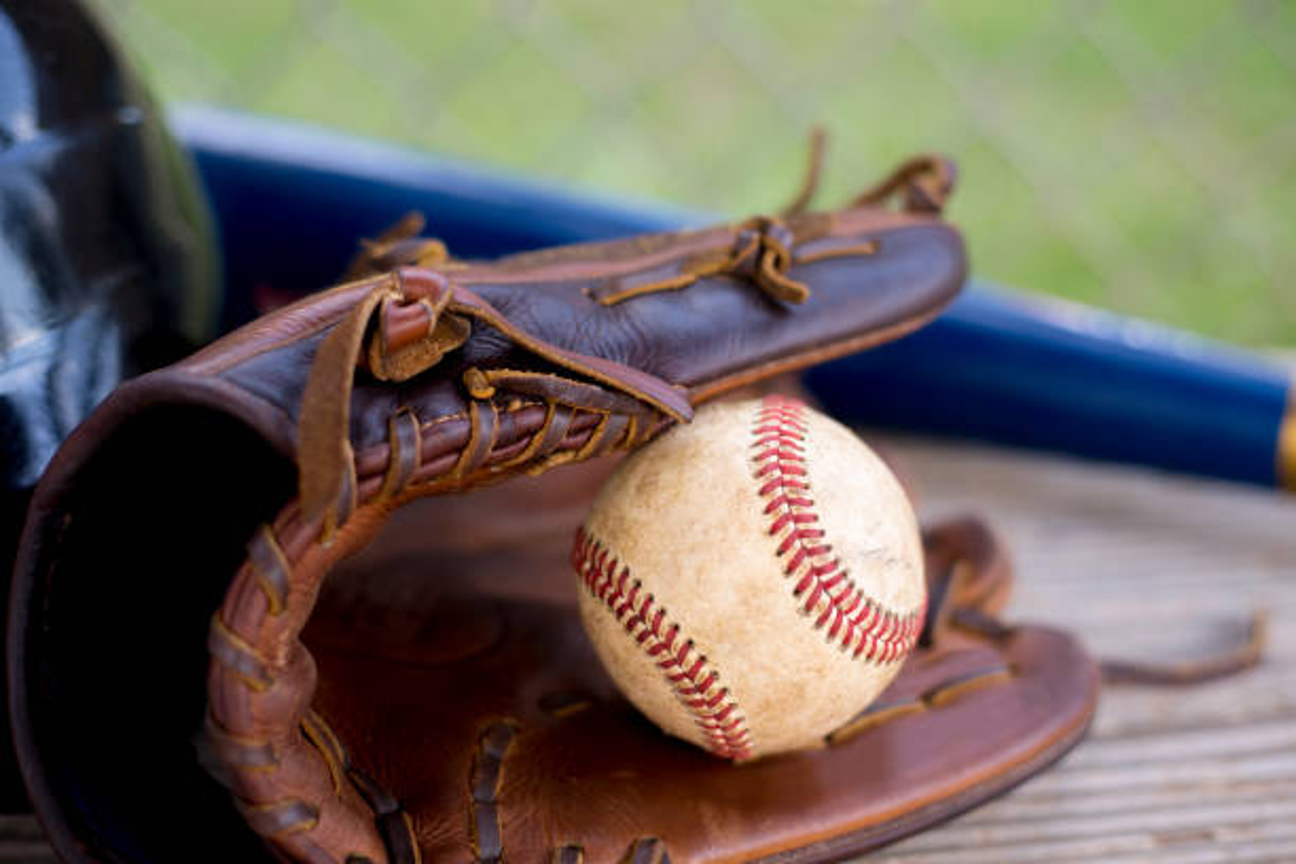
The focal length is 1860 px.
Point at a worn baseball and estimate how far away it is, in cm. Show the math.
Location: (750, 579)
Edges: (712, 752), (797, 401)
Apparent size = √((797 - 712)² + (752 - 401)²) = 361 px
Actual size ≈ 7.4 cm
Distance from the camera = focal length · actual size / apparent size = 1860 · 7.4 / 361 = 38.1 cm
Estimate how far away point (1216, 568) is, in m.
0.56
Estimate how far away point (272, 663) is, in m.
0.34
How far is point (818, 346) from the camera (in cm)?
42.7
